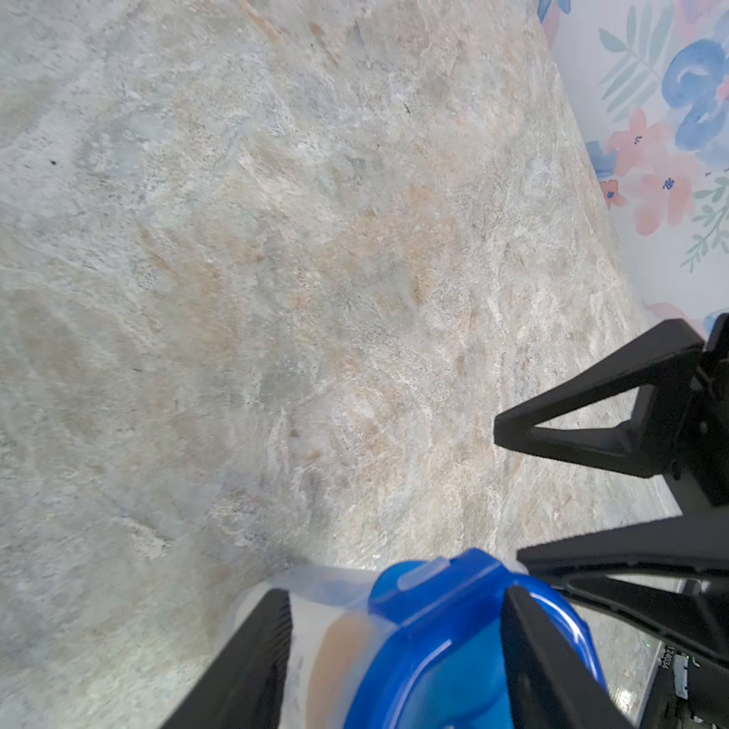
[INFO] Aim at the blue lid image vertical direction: Down
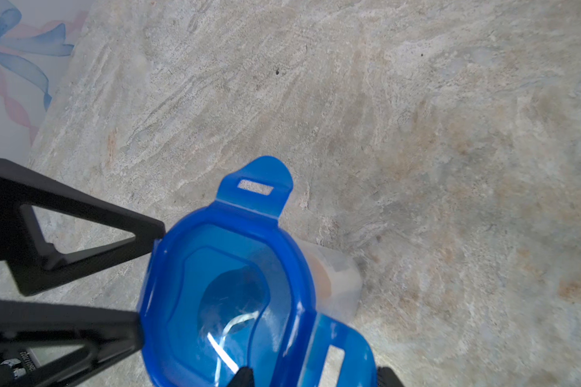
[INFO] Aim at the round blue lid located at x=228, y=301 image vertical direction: Up
